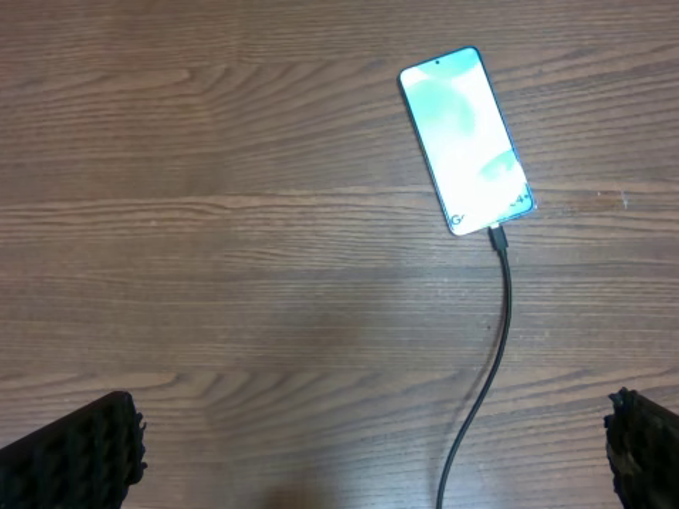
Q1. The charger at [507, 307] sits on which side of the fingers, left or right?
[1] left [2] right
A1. [2]

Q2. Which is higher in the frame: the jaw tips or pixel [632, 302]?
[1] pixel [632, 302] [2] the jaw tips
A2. [1]

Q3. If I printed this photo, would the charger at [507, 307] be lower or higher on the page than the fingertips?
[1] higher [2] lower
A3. [1]

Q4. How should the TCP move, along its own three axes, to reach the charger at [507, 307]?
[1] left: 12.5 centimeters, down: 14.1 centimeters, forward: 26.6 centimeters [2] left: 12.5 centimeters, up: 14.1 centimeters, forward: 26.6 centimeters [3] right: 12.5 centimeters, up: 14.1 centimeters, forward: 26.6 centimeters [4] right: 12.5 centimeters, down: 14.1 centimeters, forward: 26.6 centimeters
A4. [4]

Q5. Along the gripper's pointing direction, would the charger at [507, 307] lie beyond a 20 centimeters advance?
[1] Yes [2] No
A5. [1]

